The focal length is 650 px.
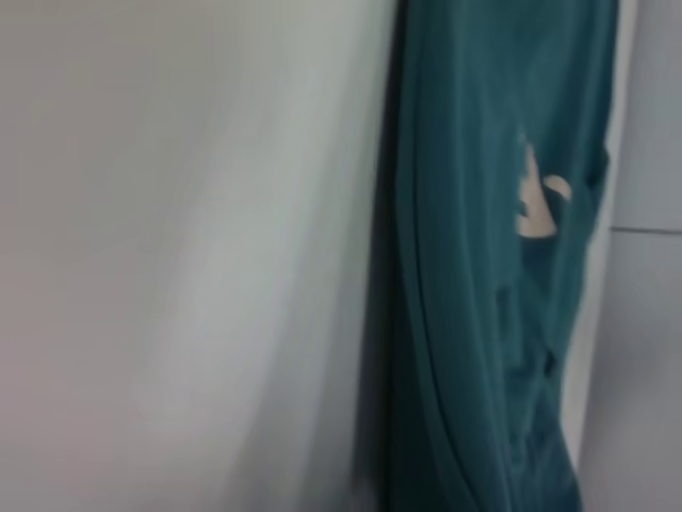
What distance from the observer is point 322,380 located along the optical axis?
0.536 feet

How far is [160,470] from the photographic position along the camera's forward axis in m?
0.11

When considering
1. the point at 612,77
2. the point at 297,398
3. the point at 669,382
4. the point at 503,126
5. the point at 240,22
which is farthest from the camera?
the point at 669,382

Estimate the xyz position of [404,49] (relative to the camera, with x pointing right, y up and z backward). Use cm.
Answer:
(2.0, 5.9, -18.4)

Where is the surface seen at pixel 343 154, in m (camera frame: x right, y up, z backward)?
(0.002, 0.027, -0.162)

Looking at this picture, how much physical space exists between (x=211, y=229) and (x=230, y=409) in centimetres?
3.7

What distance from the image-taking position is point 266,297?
0.451ft

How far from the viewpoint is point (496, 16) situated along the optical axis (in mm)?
244

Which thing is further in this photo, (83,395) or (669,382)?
(669,382)

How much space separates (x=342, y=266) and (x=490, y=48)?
0.12 metres

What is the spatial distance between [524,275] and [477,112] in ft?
0.42

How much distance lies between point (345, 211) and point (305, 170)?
0.077 ft

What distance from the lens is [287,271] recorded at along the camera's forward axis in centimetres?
14.4

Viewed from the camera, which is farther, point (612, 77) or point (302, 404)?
point (612, 77)

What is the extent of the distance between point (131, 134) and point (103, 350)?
33 mm

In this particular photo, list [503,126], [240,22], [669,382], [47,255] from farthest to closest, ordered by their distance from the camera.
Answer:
1. [669,382]
2. [503,126]
3. [240,22]
4. [47,255]

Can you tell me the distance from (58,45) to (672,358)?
0.92 m

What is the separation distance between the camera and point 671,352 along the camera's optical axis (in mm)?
853

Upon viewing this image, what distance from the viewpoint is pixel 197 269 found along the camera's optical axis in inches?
4.58

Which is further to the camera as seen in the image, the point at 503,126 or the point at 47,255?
the point at 503,126

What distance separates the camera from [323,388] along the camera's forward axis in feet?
0.54

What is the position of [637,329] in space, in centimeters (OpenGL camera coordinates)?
(40.6, -9.2, -87.6)

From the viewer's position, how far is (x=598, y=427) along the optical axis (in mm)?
875
